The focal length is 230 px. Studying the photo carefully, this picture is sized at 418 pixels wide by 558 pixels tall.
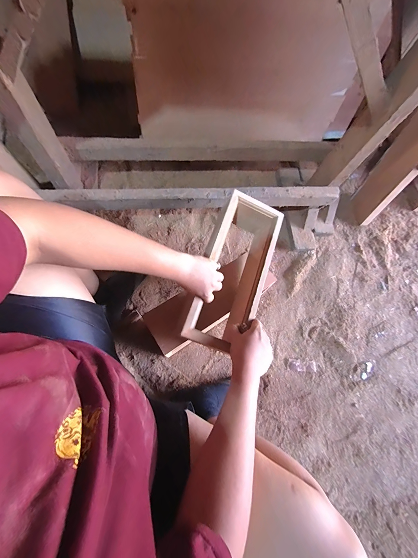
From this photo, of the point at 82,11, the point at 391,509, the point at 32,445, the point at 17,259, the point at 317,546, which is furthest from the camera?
the point at 82,11

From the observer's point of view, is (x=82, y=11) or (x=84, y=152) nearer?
(x=84, y=152)

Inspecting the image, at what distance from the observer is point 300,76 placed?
741 mm

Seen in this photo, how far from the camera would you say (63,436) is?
0.216 metres

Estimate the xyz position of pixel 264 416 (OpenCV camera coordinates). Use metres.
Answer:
(0.174, 0.435, 0.740)

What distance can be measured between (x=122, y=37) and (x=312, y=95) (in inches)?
31.04

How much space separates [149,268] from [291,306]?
24.17 inches

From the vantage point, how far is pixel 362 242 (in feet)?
3.081

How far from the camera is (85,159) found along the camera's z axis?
0.746 metres

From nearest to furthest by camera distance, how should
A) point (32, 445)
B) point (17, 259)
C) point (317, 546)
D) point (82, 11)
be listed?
point (32, 445), point (17, 259), point (317, 546), point (82, 11)

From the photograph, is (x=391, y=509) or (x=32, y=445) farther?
(x=391, y=509)

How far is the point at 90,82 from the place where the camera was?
902 mm

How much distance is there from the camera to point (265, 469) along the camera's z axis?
1.247 ft

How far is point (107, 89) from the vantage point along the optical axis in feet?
3.102

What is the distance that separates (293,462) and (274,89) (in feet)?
3.351

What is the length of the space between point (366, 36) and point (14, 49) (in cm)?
61.0

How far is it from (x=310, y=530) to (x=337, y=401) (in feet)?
1.784

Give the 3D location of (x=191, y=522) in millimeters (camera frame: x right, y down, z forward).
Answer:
(-21, 292, 282)

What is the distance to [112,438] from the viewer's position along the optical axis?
247 millimetres

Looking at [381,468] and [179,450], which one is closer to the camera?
[179,450]

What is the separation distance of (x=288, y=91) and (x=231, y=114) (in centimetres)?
19.4

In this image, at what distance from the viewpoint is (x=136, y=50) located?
61.3 cm

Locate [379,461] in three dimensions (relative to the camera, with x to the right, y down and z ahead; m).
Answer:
(0.536, 0.571, 0.737)
